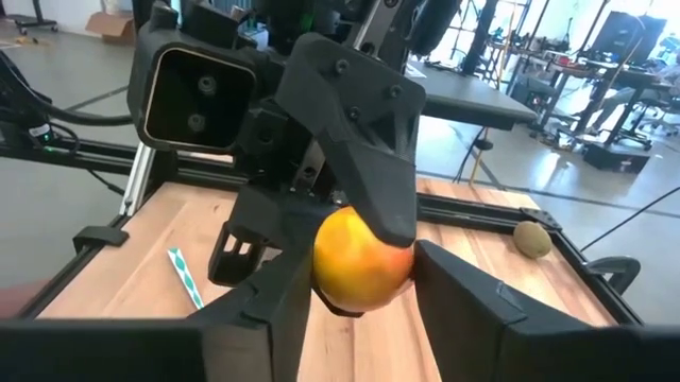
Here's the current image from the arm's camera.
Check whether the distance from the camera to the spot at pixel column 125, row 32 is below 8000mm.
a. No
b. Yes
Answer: b
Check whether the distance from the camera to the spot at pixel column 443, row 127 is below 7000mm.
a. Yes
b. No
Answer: a
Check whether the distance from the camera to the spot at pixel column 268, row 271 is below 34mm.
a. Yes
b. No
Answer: b
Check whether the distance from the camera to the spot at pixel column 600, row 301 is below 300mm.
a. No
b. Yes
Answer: a
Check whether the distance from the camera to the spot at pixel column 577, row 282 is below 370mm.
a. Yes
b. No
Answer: b
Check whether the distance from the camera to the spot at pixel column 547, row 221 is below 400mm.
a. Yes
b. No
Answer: b
